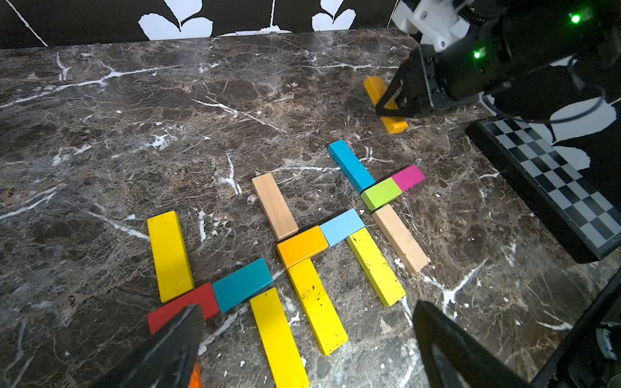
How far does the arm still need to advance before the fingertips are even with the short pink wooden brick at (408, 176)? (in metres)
Moving straight along its axis, the tool tip reaches the level of the short pink wooden brick at (408, 176) after 0.269 metres.

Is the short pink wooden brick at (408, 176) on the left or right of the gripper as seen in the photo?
The short pink wooden brick at (408, 176) lies to the gripper's right.

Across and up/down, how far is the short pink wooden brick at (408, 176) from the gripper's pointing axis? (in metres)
The alignment correction needed for the short pink wooden brick at (408, 176) in the end effector's frame is 0.172 metres to the right and 0.059 metres down.

